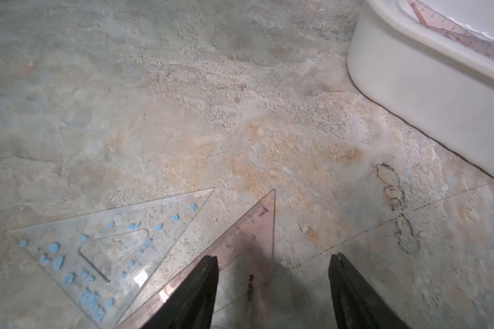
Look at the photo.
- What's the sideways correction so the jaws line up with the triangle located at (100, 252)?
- left 10.4 centimeters
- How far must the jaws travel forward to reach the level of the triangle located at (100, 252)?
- 1.7 centimeters
